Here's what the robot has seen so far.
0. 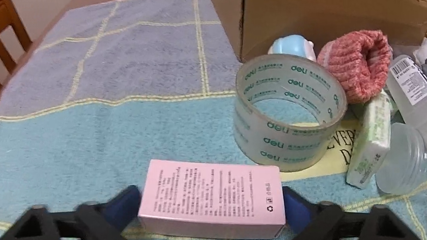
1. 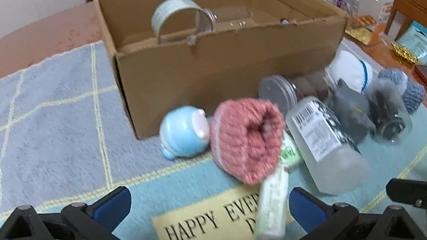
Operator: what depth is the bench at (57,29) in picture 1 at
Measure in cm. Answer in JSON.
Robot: {"value_cm": 46.0}
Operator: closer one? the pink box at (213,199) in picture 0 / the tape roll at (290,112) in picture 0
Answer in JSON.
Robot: {"value": "pink box"}
